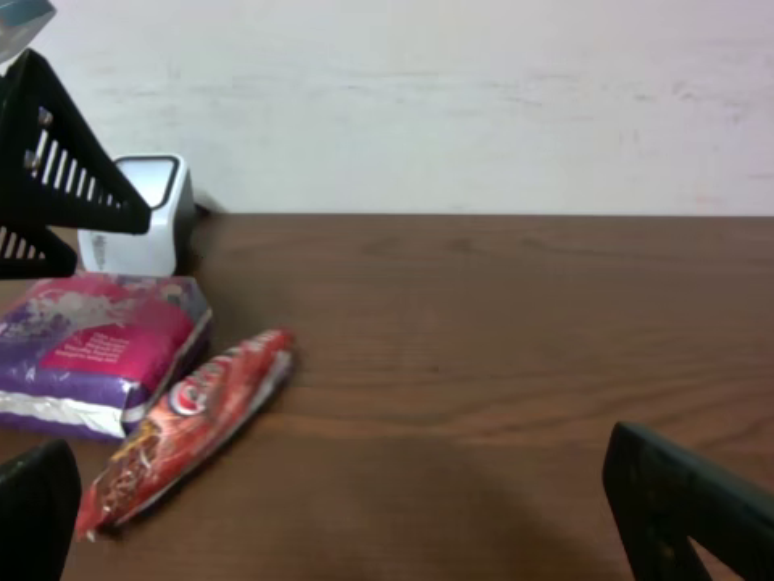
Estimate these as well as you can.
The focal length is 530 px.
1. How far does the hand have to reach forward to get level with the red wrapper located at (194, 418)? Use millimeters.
160mm
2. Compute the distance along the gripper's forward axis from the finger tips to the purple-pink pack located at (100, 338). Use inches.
7.9in
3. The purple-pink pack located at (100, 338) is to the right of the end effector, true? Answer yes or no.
no
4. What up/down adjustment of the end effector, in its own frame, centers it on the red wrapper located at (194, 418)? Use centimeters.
11.4cm down
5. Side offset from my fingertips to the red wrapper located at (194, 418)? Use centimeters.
7.6cm to the left
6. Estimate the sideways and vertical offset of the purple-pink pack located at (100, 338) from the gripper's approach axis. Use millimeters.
139mm to the left and 86mm down
